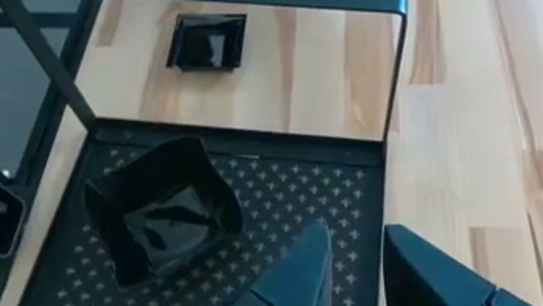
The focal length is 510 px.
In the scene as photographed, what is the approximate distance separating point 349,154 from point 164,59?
0.619 feet

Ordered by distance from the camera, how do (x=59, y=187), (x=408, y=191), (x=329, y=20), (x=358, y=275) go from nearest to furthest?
(x=358, y=275) → (x=408, y=191) → (x=59, y=187) → (x=329, y=20)

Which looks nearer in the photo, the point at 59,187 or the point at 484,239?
the point at 484,239

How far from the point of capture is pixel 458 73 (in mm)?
417

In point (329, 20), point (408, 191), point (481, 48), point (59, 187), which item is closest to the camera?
point (408, 191)

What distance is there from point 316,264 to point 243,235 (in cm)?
27.9

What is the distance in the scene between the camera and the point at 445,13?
455 millimetres

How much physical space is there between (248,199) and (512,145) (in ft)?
0.68

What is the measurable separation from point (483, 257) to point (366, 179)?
99mm

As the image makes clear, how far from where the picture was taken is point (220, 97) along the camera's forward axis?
1.404 feet

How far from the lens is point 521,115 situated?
0.39m

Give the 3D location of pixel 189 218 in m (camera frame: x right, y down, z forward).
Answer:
(-0.058, 0.047, 0.365)

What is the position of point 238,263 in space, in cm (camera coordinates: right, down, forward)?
(-2.2, 7.6, 34.8)

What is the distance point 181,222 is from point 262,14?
21.7 cm

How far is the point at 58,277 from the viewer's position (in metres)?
0.36

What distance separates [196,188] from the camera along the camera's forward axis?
1.232 feet

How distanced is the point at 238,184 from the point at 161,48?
0.16 metres

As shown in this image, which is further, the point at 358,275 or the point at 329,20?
the point at 329,20

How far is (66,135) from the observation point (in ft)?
1.38

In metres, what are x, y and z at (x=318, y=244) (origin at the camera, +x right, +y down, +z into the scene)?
(0.009, 0.017, 0.093)

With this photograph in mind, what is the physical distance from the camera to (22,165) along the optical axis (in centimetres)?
41.1

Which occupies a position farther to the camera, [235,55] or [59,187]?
[235,55]

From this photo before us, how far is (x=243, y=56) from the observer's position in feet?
1.48
